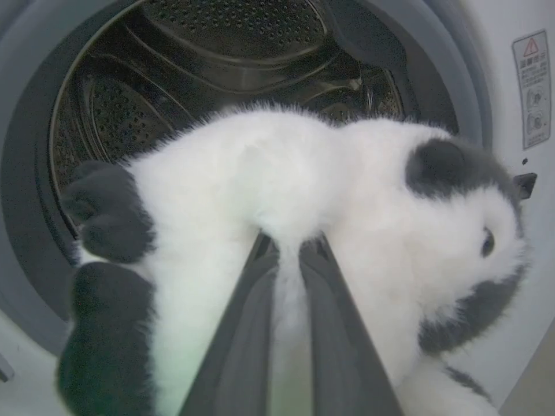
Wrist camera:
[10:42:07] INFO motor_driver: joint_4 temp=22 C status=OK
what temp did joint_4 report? Joint_4 reported 22 C.
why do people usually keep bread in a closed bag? A closed bag slows the bread from drying out and going stale.
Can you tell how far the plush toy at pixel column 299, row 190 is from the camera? about 8.8 cm
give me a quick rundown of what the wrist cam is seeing A black and white plush toy, which looks like a panda, is held sideways by dark gripper fingers. Behind it is the round opening of a washing machine with a perforated metal drum. A label with a warning triangle is stuck on the machine at the right.
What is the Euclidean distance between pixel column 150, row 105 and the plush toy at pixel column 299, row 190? about 49.1 cm
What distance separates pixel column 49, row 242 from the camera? about 21.1 cm
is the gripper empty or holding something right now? It's holding something, with white fluffy material pinched between its fingers.
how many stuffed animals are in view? Just one.
